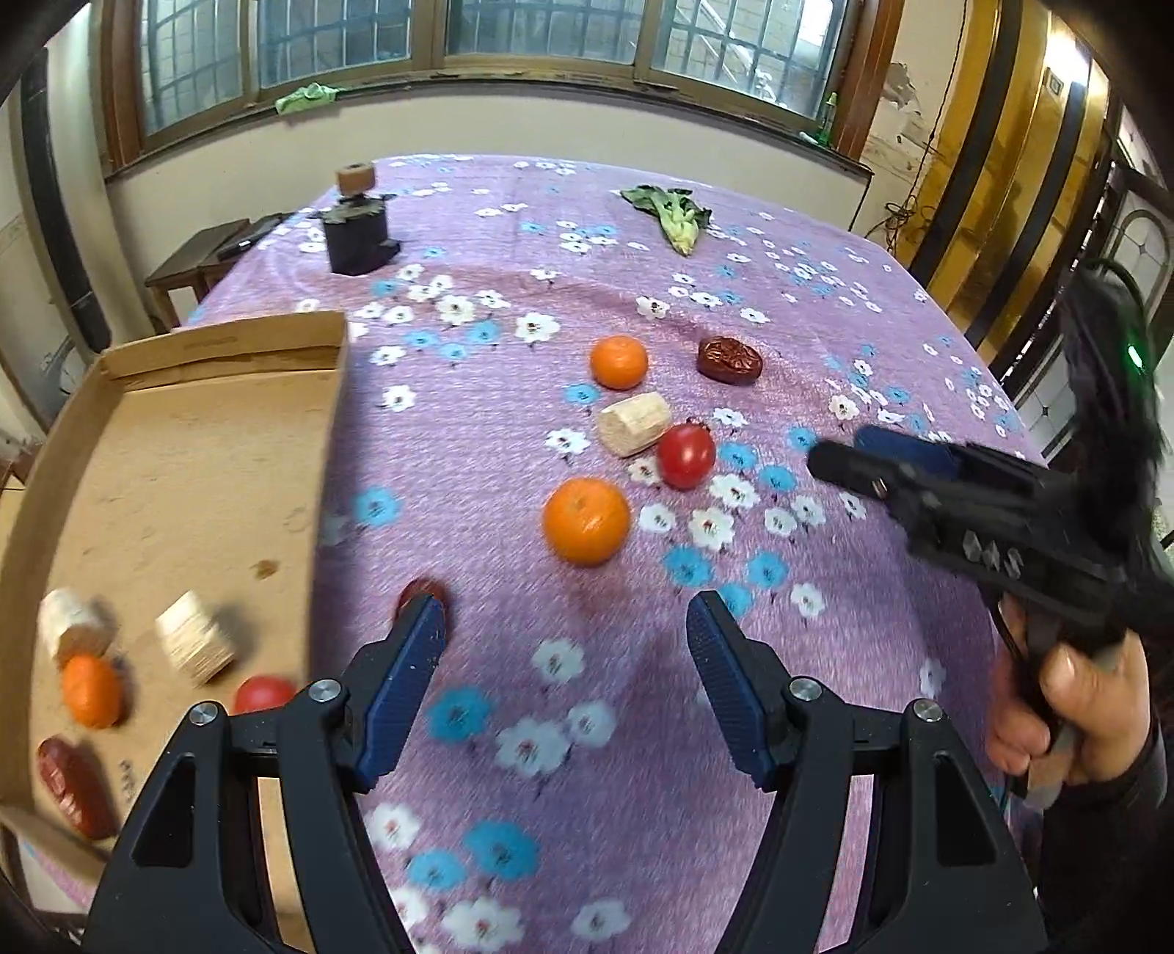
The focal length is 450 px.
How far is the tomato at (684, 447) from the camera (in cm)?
21.5
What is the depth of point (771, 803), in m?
0.13
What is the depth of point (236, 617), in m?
0.15
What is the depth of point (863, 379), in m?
0.32
